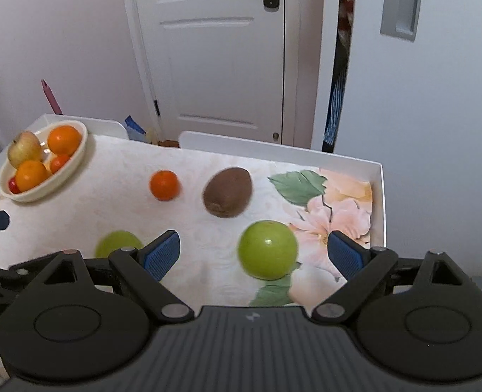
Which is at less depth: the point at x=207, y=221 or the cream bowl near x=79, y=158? the point at x=207, y=221
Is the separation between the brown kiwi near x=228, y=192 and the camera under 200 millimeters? no
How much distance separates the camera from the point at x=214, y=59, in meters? approximately 1.125 meters
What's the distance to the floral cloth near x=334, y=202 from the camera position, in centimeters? approximately 29.0 centimeters
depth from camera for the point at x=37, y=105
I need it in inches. approximately 30.1 inches
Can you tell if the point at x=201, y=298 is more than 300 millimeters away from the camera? no
